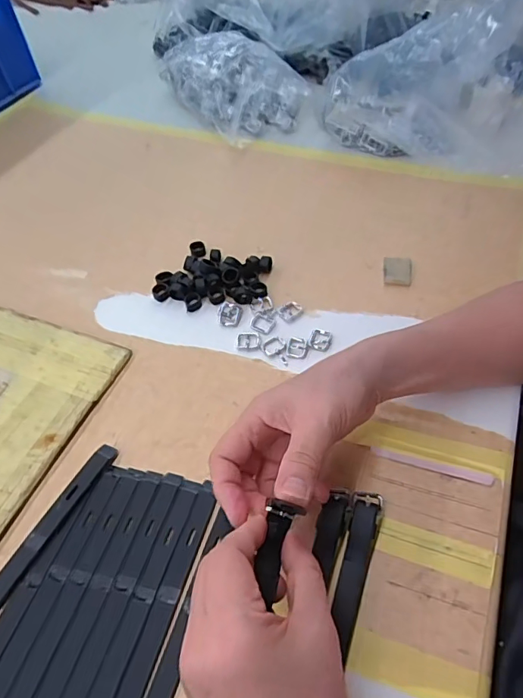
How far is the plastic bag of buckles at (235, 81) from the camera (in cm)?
71.3
